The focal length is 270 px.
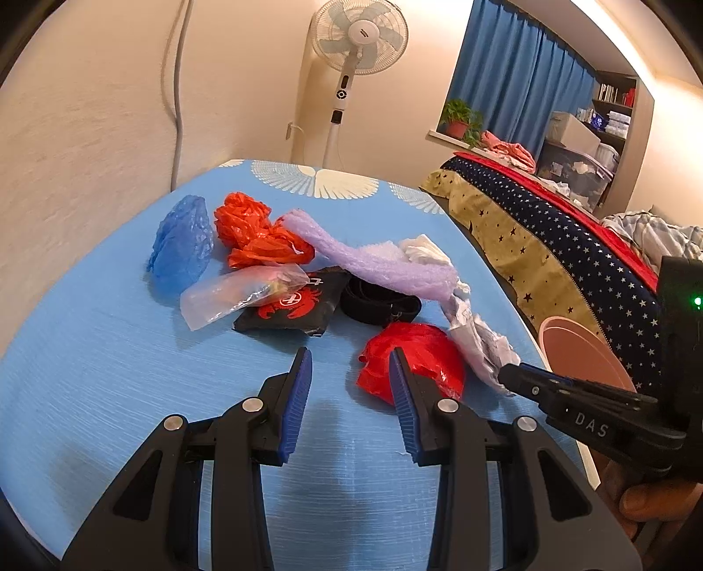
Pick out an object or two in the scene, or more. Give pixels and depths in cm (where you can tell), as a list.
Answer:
- orange bag (251, 233): 23.2 cm
- blue bag (185, 242): 16.8 cm
- red plastic wad (413, 360)
- blue table (110, 395)
- starry cover (549, 237): 47.3 cm
- black packet (299, 308): 19.4 cm

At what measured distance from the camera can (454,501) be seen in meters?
0.041

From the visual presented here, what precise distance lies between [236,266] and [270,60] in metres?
0.685

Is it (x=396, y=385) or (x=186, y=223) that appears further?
(x=186, y=223)

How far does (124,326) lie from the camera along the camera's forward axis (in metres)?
0.147

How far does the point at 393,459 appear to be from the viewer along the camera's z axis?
130 millimetres

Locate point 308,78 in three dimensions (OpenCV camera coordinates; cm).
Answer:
(-23.8, -114.1, 115.1)

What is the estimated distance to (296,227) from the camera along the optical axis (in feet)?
0.677

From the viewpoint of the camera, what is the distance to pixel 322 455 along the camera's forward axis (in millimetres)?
125

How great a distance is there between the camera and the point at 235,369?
0.512ft

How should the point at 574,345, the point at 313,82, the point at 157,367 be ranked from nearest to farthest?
the point at 157,367 → the point at 574,345 → the point at 313,82

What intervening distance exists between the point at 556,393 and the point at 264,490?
0.161 m

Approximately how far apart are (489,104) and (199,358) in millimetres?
2573

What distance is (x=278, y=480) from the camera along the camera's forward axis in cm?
10.8

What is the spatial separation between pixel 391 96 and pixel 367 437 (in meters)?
1.595

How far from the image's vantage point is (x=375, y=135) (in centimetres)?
137.4

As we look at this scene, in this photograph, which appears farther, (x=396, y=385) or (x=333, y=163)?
(x=333, y=163)

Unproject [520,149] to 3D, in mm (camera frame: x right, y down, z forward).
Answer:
(1166, -947, 1430)
